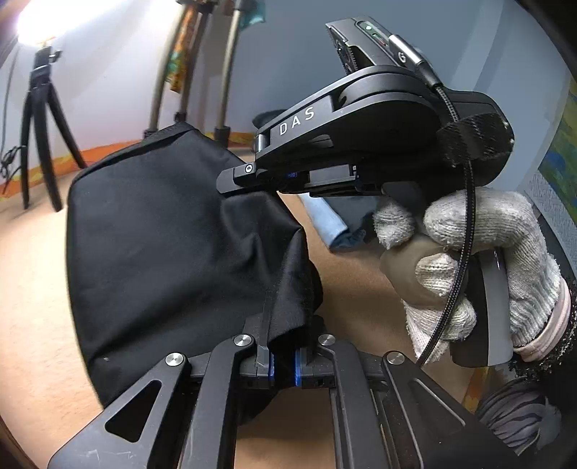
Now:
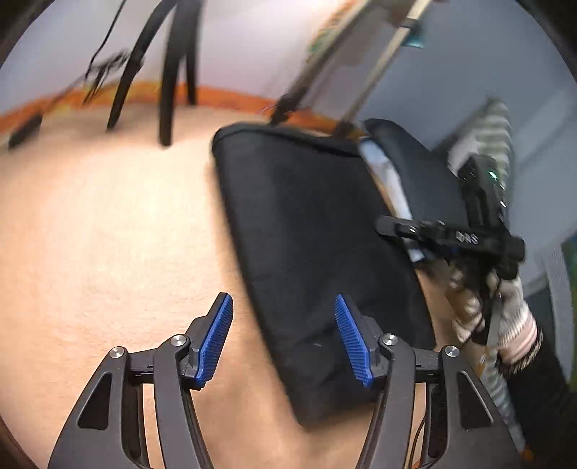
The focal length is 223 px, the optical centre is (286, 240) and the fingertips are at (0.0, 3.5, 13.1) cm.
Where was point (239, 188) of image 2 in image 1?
[82, 222]
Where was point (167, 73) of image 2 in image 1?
[42, 149]
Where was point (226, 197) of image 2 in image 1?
[70, 237]
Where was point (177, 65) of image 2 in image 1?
[47, 139]
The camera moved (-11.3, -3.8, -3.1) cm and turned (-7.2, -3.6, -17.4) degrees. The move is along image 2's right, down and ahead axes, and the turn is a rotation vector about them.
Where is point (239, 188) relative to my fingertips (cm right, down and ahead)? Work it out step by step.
Same point in image 1: (82, 222)
Lens distortion: too large to triangulate
Depth ≈ 16.1 cm
Right of the camera ≈ -3.5 cm
Down from the camera ≈ -3.9 cm
Offset = (right, down, depth) - fingertips = (-3.5, -3.9, 16.1) - (0.0, 3.5, 13.1) = (-3.5, -7.4, 3.0) cm
If I closed now, would that point be between the fingertips? no
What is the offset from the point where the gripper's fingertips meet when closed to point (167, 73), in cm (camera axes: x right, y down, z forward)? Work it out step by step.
Same point in image 1: (42, 149)
Lens distortion: too large to triangulate
Depth ≈ 14.2 cm
Right of the camera ≈ -11.1 cm
Down from the camera ≈ -15.7 cm
Offset = (right, down, depth) - fingertips = (-11.1, -15.7, 14.2) - (0.0, 3.5, 13.1) = (-11.1, -19.2, 1.1) cm
If I closed now, would that point be between the fingertips? no
